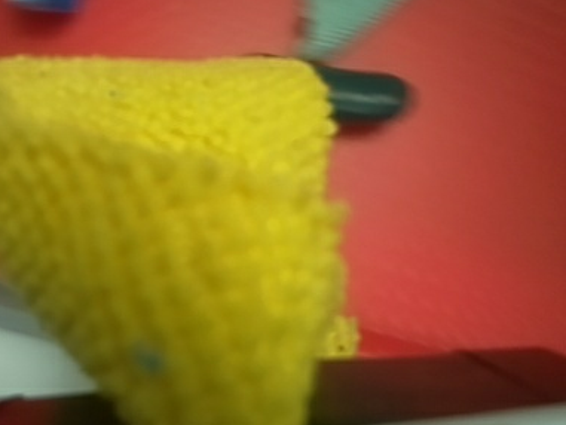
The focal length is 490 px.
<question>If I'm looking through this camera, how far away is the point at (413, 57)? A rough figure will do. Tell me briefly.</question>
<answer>Around 224 mm.</answer>
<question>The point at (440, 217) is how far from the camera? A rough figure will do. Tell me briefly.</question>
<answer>Approximately 223 mm.</answer>
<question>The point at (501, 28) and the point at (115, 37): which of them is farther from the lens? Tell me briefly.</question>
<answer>the point at (501, 28)</answer>
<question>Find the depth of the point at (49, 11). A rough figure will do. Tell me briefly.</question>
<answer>Roughly 196 mm from the viewpoint.</answer>
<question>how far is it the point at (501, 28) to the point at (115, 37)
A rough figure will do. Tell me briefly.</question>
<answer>Close to 172 mm.</answer>
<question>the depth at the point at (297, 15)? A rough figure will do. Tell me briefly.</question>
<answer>Around 214 mm.</answer>
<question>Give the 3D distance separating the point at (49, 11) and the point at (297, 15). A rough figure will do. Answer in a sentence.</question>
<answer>They're about 103 mm apart.</answer>
